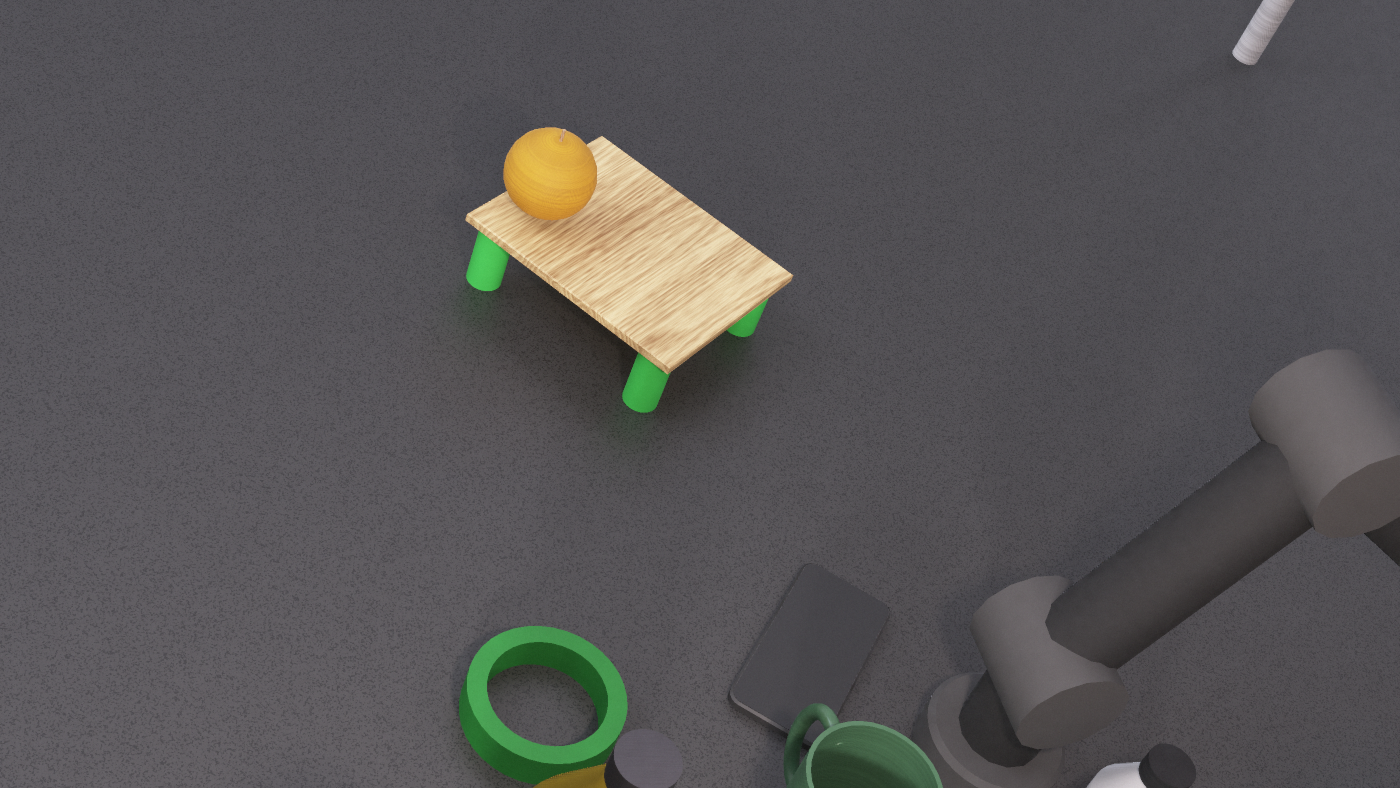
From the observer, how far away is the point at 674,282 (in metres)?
1.395

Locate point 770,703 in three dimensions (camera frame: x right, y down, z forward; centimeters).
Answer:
(4.5, 20.0, 121.8)

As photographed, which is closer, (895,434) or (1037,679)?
(1037,679)

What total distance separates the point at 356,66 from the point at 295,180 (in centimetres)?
16.2

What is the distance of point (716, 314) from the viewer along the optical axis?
138.4 centimetres

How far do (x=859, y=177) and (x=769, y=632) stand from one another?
1.772 feet

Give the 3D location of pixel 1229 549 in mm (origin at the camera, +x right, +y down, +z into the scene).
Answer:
(304, 89, 1084)

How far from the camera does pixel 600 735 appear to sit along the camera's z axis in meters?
1.142

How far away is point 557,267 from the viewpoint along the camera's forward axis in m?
1.368

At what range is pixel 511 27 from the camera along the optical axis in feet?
5.448

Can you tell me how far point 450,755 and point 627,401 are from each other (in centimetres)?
33.8

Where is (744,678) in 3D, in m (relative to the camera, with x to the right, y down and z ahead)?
(0.029, 0.185, 1.226)

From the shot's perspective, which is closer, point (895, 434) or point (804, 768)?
point (804, 768)

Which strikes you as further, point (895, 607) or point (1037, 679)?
point (895, 607)

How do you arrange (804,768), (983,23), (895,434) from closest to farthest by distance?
1. (804,768)
2. (895,434)
3. (983,23)

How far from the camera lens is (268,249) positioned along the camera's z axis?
1.380 m

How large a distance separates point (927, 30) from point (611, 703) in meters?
0.935

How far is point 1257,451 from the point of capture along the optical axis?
42.57 inches

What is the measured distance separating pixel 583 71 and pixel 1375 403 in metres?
0.818

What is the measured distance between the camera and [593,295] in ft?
4.457

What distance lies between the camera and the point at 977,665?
130.5 cm

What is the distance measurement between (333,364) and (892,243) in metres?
0.520

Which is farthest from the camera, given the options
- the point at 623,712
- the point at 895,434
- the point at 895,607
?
the point at 895,434
